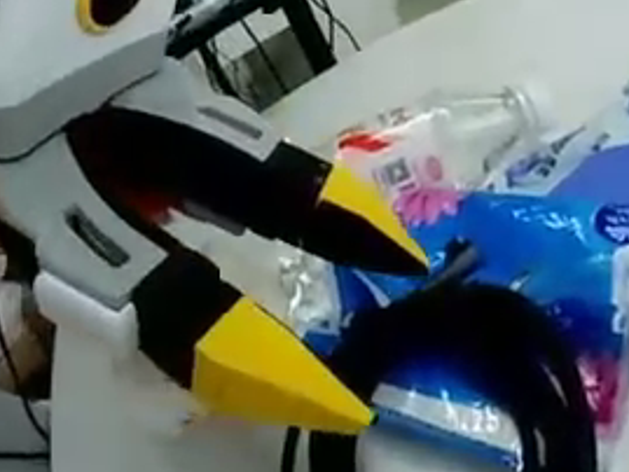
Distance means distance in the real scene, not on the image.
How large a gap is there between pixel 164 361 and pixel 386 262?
0.237 ft

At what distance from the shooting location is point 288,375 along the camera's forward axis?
0.107m

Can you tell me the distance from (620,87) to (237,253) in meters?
0.284

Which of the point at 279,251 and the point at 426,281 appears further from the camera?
the point at 279,251

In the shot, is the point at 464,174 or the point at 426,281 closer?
the point at 426,281

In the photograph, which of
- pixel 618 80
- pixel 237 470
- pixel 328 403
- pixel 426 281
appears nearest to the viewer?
pixel 328 403

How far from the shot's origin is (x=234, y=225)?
0.543ft

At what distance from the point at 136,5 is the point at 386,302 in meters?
0.138

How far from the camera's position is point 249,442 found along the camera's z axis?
21.5 centimetres

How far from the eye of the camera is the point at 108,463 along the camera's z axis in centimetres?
26.6

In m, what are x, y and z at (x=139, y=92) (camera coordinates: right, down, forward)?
(-0.064, -0.049, 0.160)

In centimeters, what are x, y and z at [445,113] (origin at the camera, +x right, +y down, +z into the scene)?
(6.3, -6.3, 23.8)

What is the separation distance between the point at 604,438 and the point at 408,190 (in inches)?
5.96

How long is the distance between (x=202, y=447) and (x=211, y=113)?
0.157 metres

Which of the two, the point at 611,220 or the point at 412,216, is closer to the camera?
the point at 611,220

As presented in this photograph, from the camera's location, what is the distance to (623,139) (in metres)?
0.217

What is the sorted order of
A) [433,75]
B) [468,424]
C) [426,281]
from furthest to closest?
[433,75]
[426,281]
[468,424]

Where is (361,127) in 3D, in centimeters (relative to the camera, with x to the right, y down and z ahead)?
(2.2, -5.7, 25.6)

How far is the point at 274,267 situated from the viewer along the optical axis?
0.306 metres

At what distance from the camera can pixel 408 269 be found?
0.147 meters

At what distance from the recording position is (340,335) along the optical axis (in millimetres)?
189

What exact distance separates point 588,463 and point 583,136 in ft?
0.624

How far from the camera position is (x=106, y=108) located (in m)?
0.152
